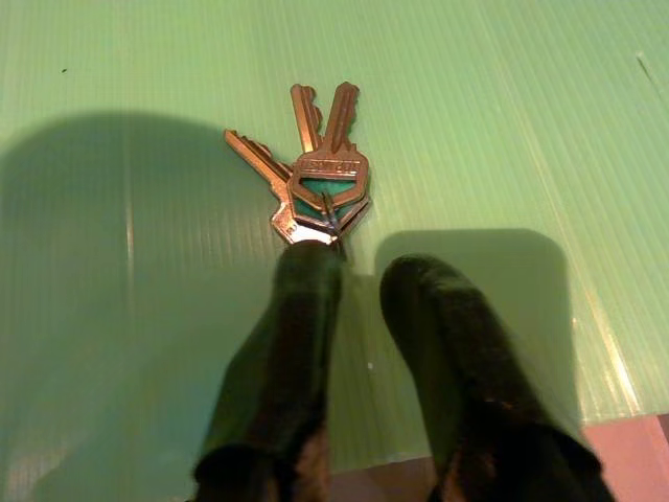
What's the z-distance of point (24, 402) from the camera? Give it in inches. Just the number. 4.4
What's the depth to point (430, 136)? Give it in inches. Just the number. 5.1
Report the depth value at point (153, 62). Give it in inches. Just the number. 5.7
